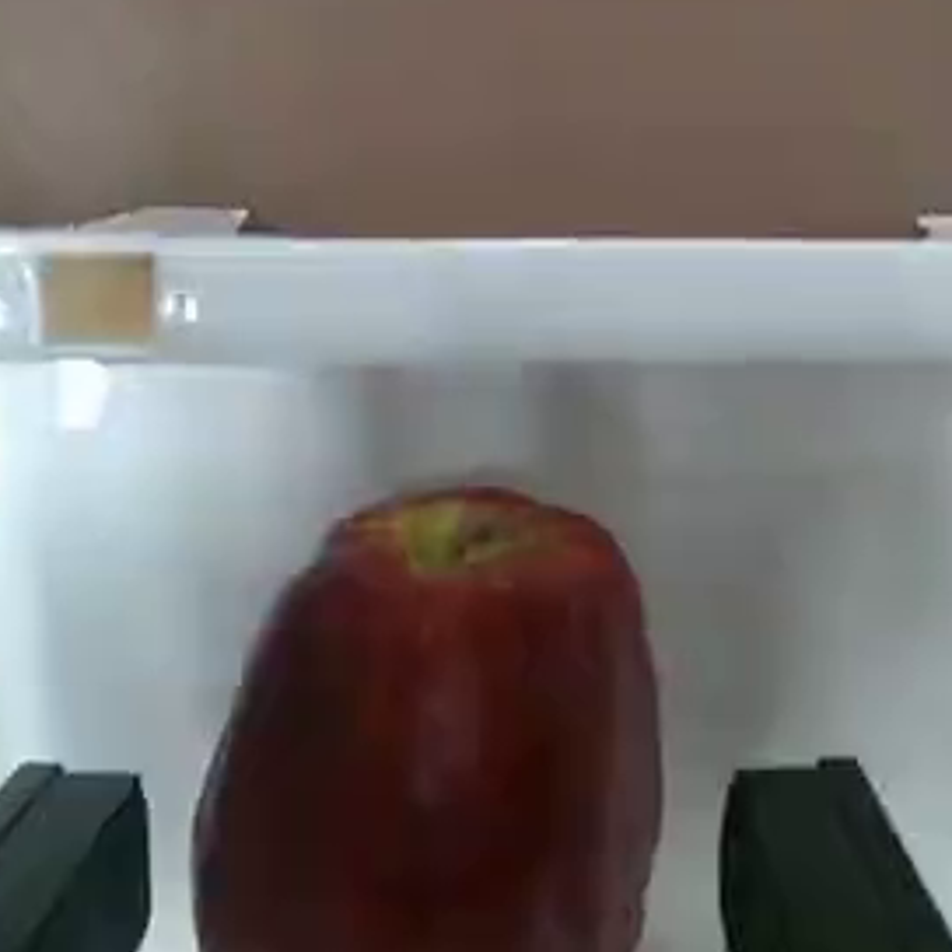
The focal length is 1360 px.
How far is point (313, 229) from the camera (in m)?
0.23
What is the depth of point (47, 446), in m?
0.23
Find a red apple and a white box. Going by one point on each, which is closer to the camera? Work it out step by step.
Red apple: pixel (432, 799), depth ≈ 17.4 cm
White box: pixel (628, 306), depth ≈ 12.5 cm
Depths: 12.5 < 17.4
Answer: white box
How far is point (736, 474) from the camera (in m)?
0.24
